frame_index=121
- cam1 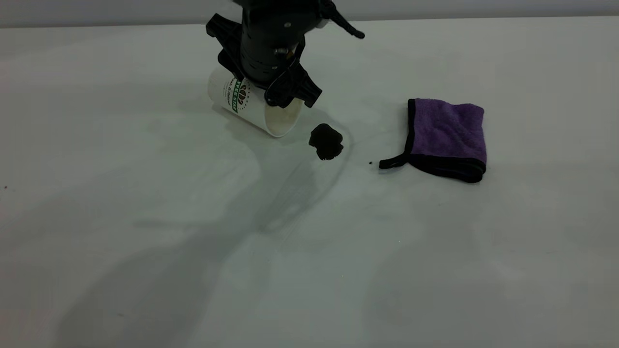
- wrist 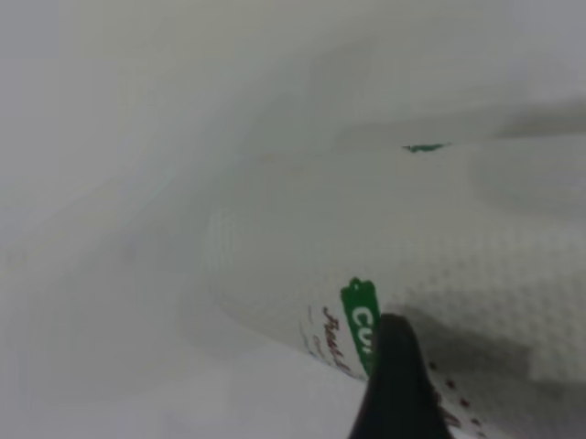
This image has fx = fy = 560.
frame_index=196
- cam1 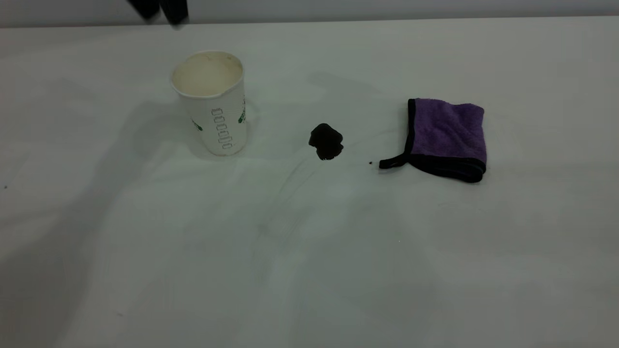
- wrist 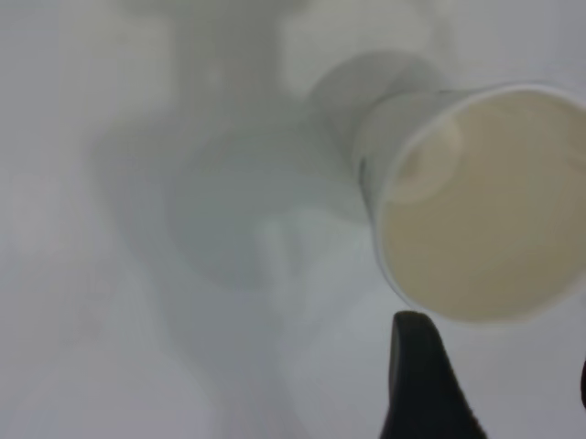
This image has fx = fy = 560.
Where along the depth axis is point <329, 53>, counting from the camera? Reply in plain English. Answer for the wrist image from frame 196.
Estimated at 12 inches.
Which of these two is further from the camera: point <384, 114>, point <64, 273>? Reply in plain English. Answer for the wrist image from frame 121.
Point <64, 273>, by depth.
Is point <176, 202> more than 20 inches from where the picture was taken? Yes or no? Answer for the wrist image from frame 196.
No
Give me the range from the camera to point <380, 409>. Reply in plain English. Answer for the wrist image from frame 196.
The camera is 15 inches from point <380, 409>.
